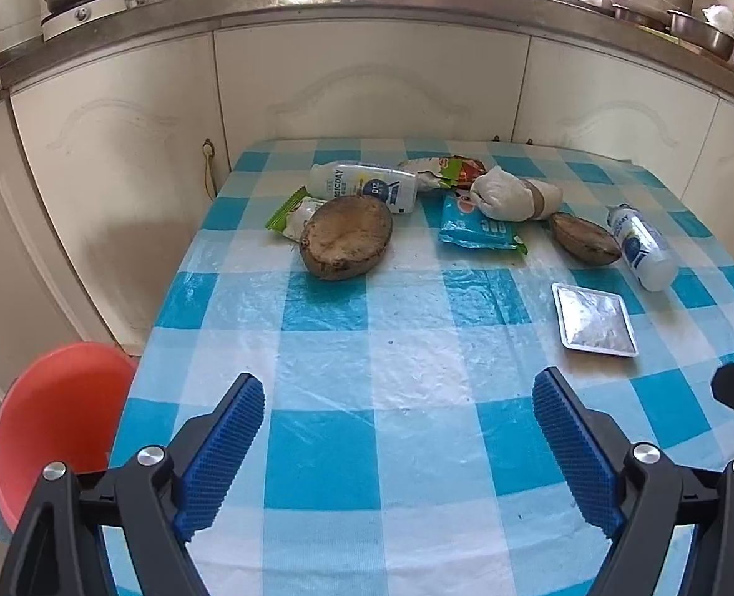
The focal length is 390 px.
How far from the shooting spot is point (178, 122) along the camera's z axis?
1.460 feet

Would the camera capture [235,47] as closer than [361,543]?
No

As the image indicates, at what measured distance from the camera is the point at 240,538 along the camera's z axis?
14.7 centimetres

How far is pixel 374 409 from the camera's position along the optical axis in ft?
0.659

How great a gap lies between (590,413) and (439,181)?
0.284 m

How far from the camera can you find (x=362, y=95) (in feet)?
1.436

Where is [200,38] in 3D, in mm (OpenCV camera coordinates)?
(-216, -316, 364)

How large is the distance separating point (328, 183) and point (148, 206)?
0.393 metres

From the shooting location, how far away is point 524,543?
0.470 feet

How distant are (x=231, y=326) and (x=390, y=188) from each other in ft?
0.554

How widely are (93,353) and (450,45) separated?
0.534 meters

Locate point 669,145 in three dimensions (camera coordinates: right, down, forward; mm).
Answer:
(511, -254, 461)

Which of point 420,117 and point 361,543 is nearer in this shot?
point 361,543

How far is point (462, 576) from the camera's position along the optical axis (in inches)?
5.31

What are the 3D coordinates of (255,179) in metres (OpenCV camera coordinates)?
(-0.121, -0.125, 0.385)

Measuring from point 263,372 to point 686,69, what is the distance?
670 millimetres

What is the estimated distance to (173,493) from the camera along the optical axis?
2.62 inches

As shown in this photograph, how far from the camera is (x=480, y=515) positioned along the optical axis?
0.513 ft

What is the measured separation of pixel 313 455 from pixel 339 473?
16 millimetres

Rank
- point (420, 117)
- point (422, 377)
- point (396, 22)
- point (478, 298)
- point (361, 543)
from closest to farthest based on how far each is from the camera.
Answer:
point (361, 543), point (422, 377), point (478, 298), point (396, 22), point (420, 117)

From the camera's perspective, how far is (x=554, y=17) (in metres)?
0.329

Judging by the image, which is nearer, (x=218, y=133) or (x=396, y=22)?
(x=396, y=22)

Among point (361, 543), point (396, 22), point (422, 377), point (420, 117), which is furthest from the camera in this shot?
point (420, 117)
